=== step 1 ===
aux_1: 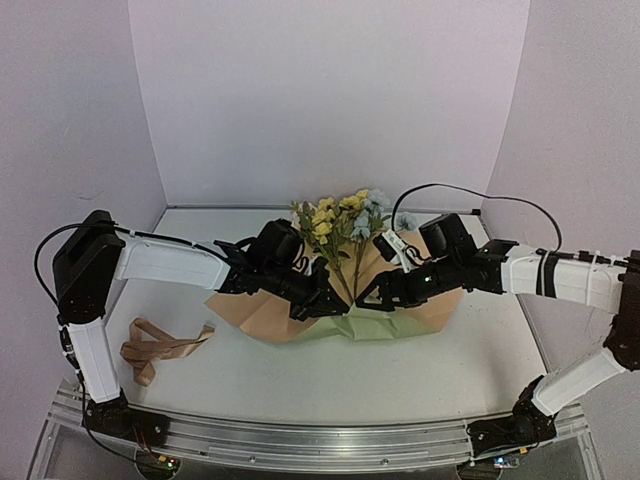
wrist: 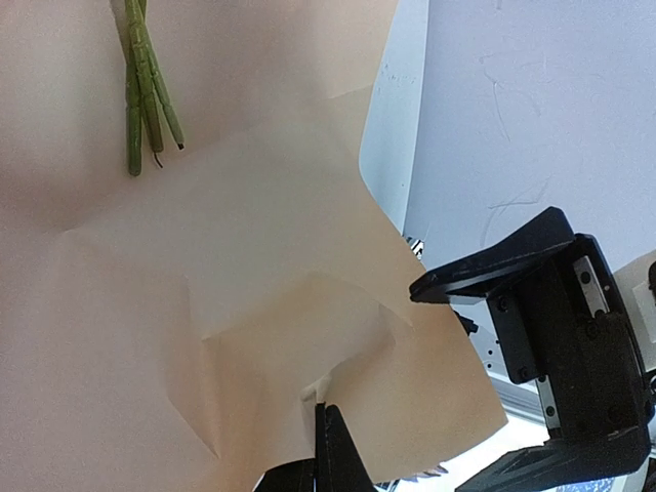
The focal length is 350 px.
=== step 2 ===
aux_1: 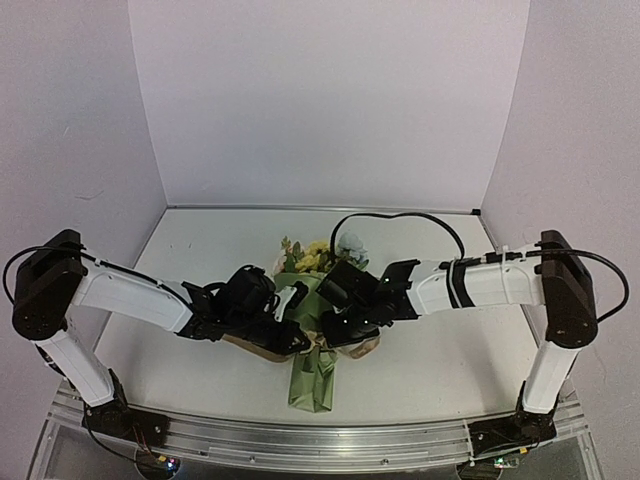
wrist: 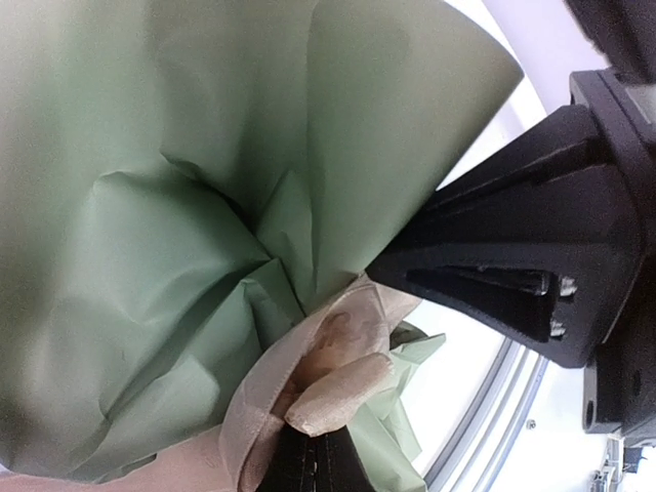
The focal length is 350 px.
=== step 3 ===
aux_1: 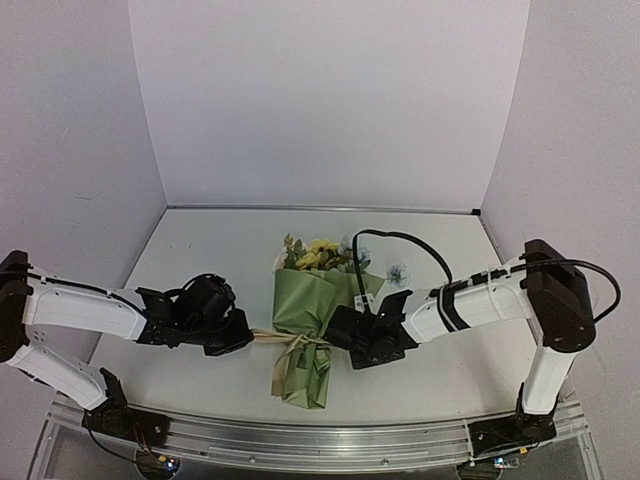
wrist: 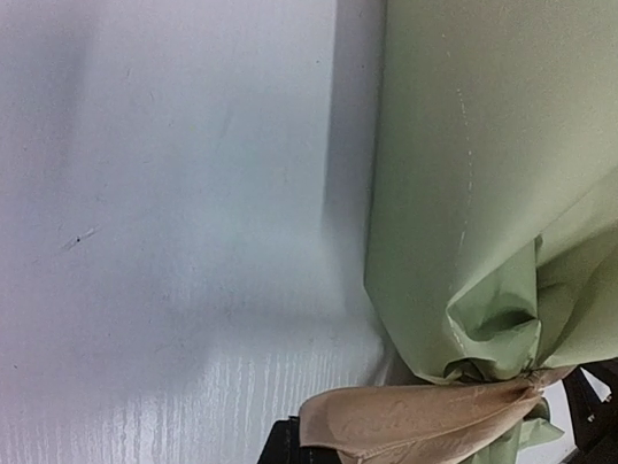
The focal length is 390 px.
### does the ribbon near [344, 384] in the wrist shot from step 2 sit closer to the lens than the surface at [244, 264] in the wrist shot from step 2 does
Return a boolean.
True

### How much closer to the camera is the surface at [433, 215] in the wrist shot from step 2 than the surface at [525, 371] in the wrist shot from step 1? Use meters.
0.059 meters.

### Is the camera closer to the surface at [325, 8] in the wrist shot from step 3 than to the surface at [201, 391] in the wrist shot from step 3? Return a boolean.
False

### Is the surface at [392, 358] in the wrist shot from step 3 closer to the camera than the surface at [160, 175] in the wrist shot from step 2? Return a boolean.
False

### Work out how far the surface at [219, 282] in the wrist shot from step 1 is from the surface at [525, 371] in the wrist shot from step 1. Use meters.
0.170 meters.

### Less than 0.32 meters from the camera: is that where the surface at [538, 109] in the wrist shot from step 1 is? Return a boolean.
False

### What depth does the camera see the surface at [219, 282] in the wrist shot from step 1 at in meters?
0.185 meters.

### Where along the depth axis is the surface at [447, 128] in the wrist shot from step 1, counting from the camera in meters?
0.519 meters.

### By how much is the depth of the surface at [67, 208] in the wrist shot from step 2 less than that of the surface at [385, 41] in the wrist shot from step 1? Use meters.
0.262 meters.

